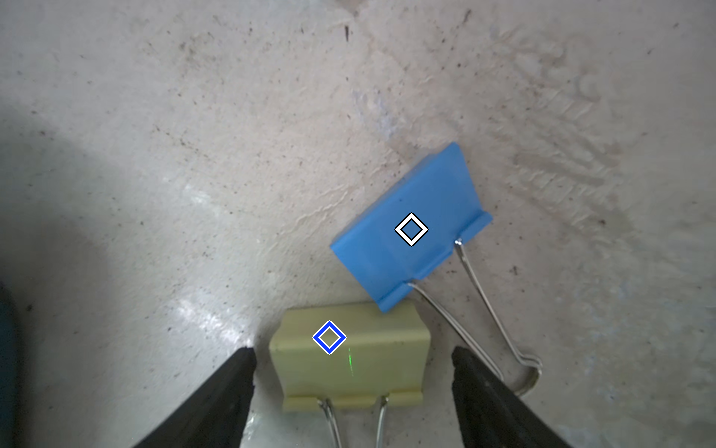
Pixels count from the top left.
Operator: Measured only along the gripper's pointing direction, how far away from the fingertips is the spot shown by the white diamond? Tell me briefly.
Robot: The spot shown by the white diamond is 14mm ahead.
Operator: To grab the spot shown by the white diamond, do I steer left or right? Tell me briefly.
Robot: From what I can see, right.
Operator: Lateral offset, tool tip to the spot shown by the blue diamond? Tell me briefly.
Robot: Roughly 9mm to the left.
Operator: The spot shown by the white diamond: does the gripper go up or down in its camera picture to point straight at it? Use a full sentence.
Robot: It has to go up to point at the spot shown by the white diamond.
